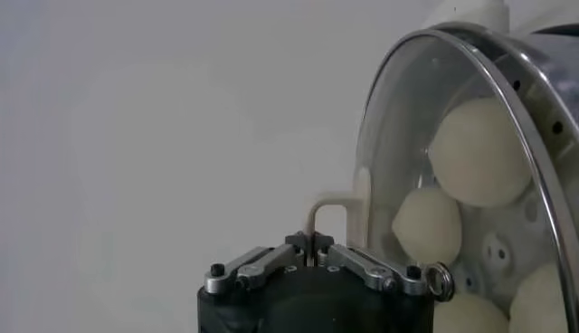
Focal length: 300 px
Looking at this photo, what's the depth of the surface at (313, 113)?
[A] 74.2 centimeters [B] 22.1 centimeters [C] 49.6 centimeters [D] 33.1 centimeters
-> C
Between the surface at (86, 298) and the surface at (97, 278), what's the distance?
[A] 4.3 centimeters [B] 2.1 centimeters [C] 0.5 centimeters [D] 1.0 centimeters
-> A
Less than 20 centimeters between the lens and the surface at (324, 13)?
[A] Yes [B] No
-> B
